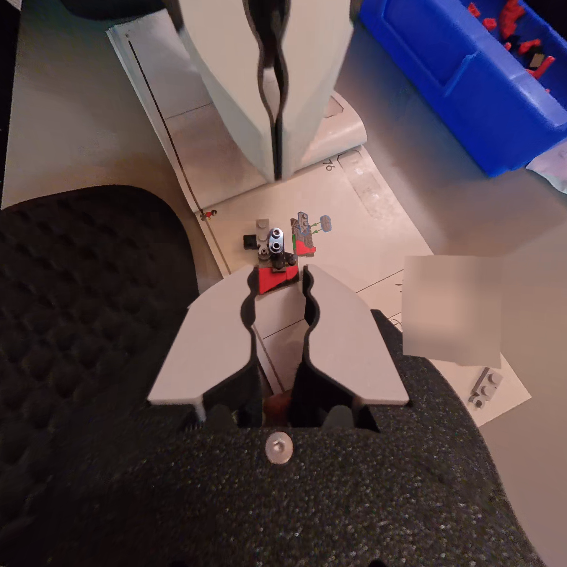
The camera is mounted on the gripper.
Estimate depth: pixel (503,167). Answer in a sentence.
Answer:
From the viewpoint of this photo, pixel (503,167) is 0.151 m away.
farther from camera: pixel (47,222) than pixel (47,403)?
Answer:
yes
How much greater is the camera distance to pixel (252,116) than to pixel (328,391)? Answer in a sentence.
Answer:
Measured from the camera, pixel (252,116) sits behind pixel (328,391) by 0.021 m.
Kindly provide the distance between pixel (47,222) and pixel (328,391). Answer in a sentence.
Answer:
The real-world distance between pixel (47,222) and pixel (328,391) is approximately 0.177 m.
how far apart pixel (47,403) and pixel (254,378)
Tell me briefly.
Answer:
Straight-line distance, pixel (47,403) to pixel (254,378): 0.112 m.
